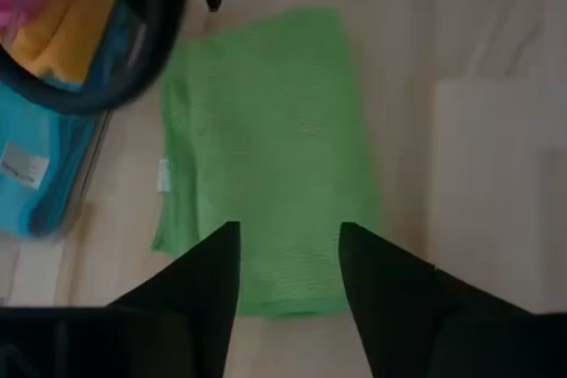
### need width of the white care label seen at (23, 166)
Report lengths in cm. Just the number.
1.9

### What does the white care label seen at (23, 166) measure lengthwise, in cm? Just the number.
2.9

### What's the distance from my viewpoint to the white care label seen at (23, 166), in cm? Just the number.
23.5

